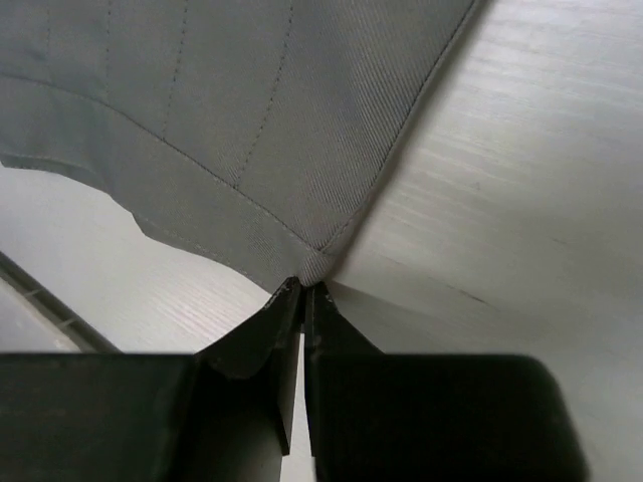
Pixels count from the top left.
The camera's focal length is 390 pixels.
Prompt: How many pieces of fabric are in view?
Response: There is one piece of fabric.

Prompt: Report the depth value at the surface at column 273, row 222. In cm, please.
Response: 15.3cm

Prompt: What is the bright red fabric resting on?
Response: The fabric is grey, not red; it's on a pale surface.

Prompt: Give the depth of the surface at column 262, row 354 relative to the camera. In cm, please.
Response: 7.8cm

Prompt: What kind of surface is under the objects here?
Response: A smooth, pale, slightly shiny surface

